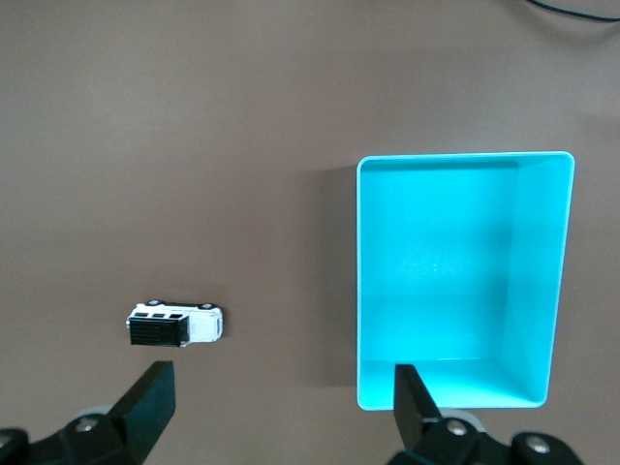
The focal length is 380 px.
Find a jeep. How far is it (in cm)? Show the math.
Position in the image: (177, 325)
Opposite edges: (126, 323), (222, 323)
Apparent size = 222 - 126 = 96 px
Real size ~ 13.0 cm
Depth = focal length * real size / apparent size = 380 * 13.0 / 96 = 51.5 cm
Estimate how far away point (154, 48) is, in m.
0.485
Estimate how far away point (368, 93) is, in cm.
49.2
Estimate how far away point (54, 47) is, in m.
0.487
